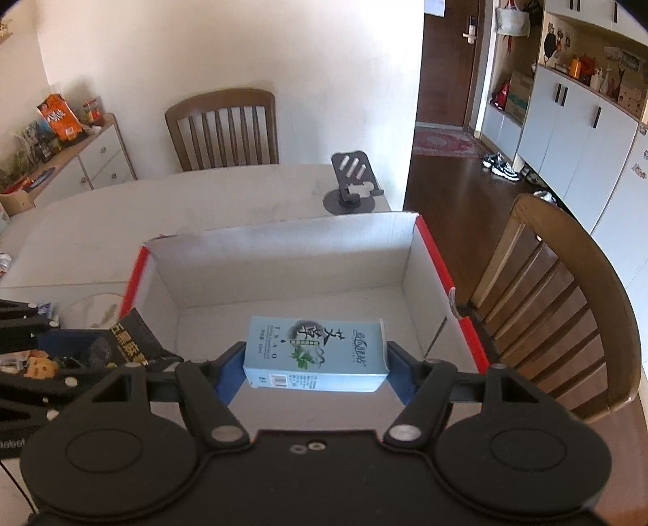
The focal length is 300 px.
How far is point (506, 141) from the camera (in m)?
1.91
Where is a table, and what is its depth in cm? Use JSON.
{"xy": [222, 196], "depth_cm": 46.5}
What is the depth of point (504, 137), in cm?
191.9
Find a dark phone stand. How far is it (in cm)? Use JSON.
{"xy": [352, 178], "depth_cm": 39.2}
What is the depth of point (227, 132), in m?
1.02
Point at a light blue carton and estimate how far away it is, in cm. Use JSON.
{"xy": [315, 354], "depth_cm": 11.4}
